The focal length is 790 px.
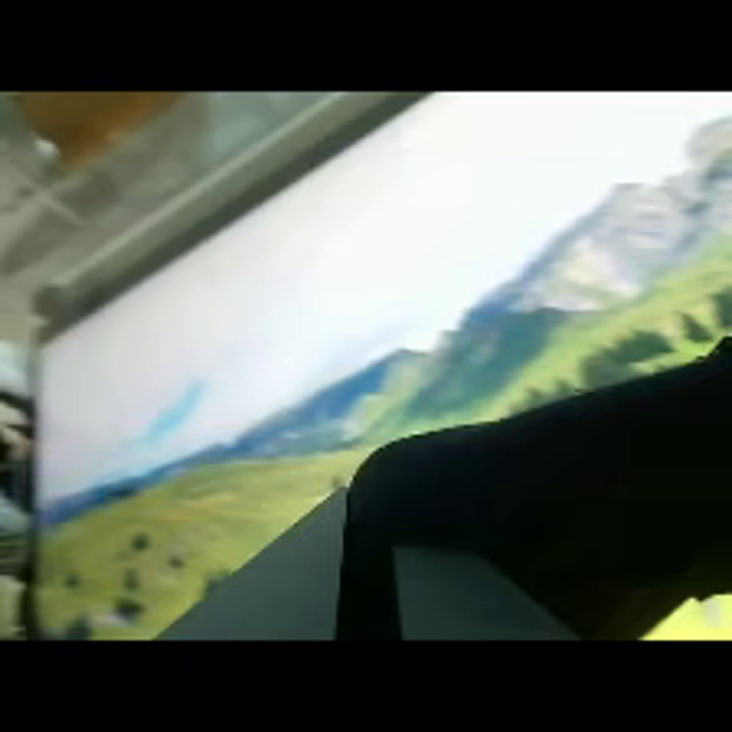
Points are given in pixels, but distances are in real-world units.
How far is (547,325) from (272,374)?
33.1cm

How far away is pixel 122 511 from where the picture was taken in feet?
3.196

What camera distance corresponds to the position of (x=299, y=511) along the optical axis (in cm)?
83.6

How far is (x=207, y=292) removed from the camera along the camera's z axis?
1.058 metres

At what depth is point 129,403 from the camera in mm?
1051

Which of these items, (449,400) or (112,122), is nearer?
(449,400)

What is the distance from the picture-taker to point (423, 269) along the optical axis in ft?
2.857

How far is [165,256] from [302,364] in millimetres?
353

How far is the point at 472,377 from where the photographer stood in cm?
78.2

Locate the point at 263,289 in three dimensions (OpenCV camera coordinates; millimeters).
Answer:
(-99, -114, 999)

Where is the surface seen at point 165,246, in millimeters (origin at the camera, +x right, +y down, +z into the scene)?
(-258, -194, 1151)

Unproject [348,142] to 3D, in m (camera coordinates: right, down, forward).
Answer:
(0.009, -0.311, 1.030)

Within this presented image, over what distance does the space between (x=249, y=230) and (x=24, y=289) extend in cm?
42.1

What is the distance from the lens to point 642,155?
78.3 cm

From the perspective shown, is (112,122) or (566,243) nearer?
(566,243)

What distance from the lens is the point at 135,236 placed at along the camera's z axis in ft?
3.847

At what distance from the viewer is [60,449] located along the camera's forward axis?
3.561 ft

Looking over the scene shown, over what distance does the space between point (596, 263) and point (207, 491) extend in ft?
1.625

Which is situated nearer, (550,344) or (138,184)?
(550,344)

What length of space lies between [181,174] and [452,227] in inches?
17.97

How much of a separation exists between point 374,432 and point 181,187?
1.737 feet
